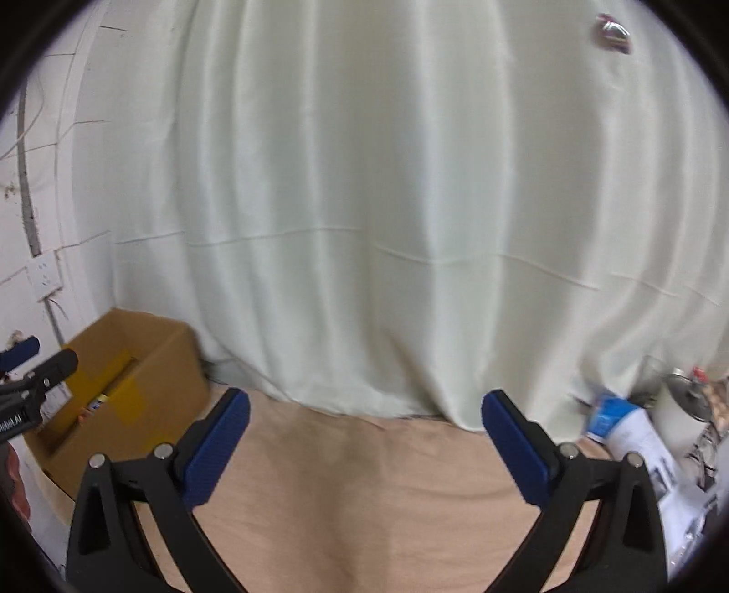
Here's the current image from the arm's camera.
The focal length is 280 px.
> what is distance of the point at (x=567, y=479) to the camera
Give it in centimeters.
5.0 centimeters
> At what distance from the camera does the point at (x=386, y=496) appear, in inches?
12.1 inches
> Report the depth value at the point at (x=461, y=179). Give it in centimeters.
24.5 centimeters
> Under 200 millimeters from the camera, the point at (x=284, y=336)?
no
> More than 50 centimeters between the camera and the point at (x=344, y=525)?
no
